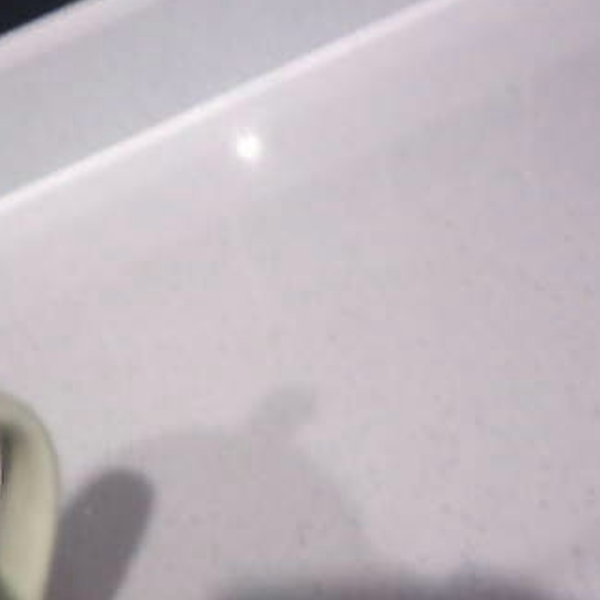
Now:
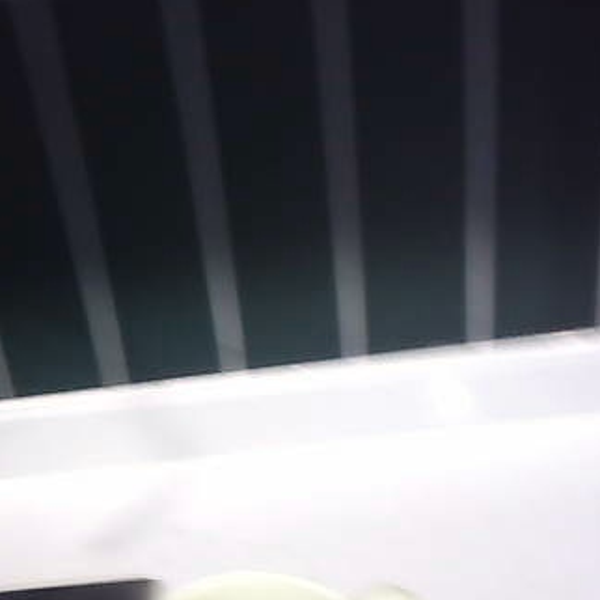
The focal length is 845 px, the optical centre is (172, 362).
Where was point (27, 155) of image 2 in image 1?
out of view
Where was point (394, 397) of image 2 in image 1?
[46, 87]
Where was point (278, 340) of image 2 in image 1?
out of view
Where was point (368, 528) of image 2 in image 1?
[49, 302]
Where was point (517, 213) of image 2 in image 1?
out of view
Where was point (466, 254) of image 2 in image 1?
out of view
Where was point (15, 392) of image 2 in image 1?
out of view
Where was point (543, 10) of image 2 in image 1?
out of view
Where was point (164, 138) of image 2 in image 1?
out of view
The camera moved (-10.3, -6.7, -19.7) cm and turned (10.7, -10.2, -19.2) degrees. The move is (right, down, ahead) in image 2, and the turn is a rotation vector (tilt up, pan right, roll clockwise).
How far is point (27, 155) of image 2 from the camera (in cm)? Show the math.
Same point in image 1: out of view, so can't triangulate
Estimated depth ≈ 48.2 cm
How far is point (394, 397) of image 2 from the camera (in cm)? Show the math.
Same point in image 1: (46, 87)
Lens distortion: small
Corrected for the turn = (46, 87) rotated by (-10.7, 10.2, 19.2) degrees = (264, 251)
Parallax in y = 251 - 397 = -146 px
Pixels from centre = 251 - 362 = -111 px
Depth = (focal length * move down - pixels from centre * move ahead) / parallax = (845 * (-6.7) - (-111) * (-19.7)) / (-146) = (-5661.5 - 2186.7) / (-146) = -7848.2 / (-146) = 53.8 cm
